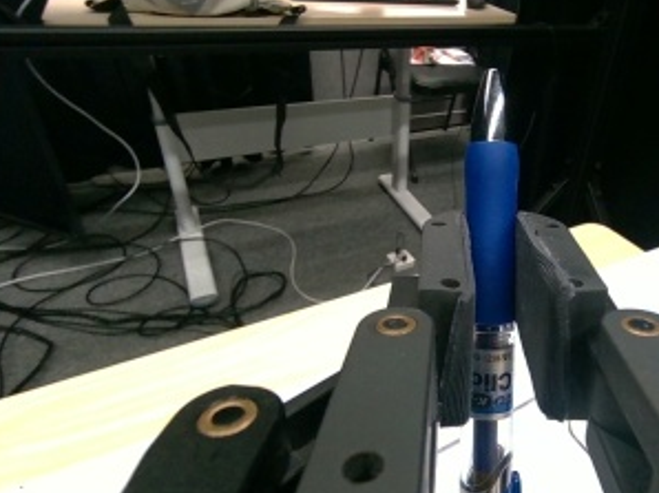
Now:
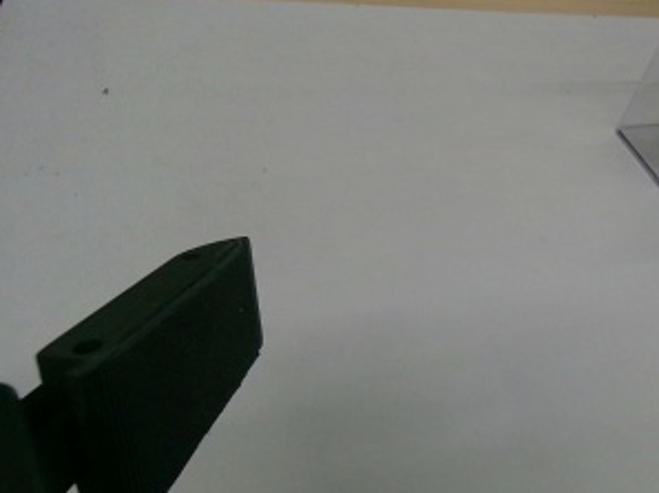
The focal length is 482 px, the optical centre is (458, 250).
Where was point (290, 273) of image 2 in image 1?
out of view
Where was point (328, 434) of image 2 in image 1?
out of view
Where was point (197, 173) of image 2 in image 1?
out of view
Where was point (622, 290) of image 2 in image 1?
out of view
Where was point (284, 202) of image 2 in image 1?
out of view
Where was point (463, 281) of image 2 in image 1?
out of view
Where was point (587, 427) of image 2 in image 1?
out of view
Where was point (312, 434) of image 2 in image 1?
out of view
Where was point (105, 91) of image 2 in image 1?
out of view
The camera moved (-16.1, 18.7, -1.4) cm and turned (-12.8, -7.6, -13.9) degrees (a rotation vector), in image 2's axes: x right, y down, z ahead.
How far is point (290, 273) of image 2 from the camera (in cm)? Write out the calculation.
Match in image 1: out of view, so can't triangulate
Depth by eye ≈ 18.7 cm
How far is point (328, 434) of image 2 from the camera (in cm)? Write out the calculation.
Match in image 1: out of view, so can't triangulate
Depth by eye ≈ 15.2 cm
